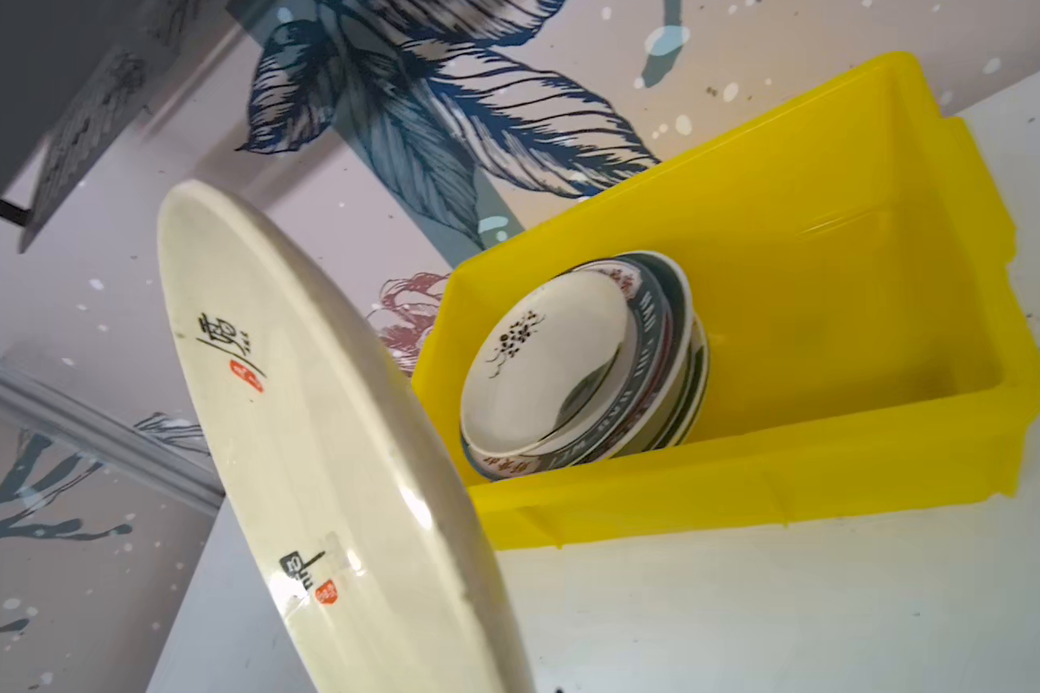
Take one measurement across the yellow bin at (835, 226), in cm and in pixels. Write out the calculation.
Actual size ≈ 25.4 cm
Edge pixels: (648, 171), (817, 517)
Size in pixels = sqrt((817 - 648)^2 + (517 - 171)^2) = 385 px
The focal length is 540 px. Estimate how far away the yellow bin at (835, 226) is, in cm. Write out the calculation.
Depth = focal length * actual size / size in pixels = 540 * 25.4 / 385 = 35.6 cm
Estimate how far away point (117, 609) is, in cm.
69.8
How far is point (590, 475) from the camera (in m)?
0.286
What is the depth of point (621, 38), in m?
0.391
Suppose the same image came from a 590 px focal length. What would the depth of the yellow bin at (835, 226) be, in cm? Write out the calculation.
Depth = focal length * actual size / size in pixels = 590 * 25.4 / 385 = 38.9 cm
